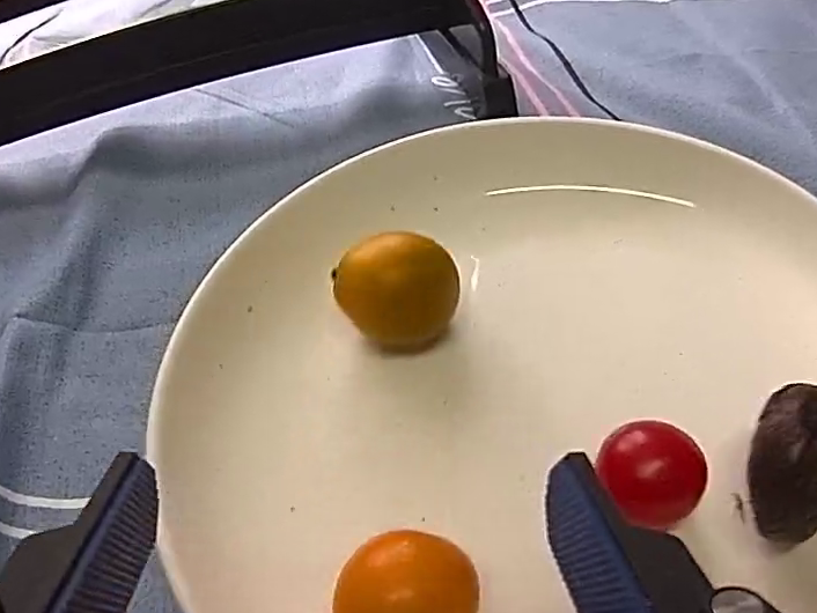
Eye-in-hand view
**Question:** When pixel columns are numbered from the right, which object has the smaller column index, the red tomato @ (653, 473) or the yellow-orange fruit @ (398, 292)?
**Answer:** the red tomato

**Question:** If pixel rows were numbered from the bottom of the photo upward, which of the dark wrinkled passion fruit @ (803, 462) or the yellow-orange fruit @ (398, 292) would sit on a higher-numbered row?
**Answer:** the yellow-orange fruit

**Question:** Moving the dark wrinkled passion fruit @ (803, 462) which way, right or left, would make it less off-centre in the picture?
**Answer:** left

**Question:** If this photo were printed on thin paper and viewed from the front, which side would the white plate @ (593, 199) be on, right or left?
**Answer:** right

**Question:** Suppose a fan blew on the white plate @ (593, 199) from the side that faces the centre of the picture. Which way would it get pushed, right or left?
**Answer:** right

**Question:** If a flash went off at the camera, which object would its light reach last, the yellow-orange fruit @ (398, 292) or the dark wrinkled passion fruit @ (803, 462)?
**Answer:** the yellow-orange fruit

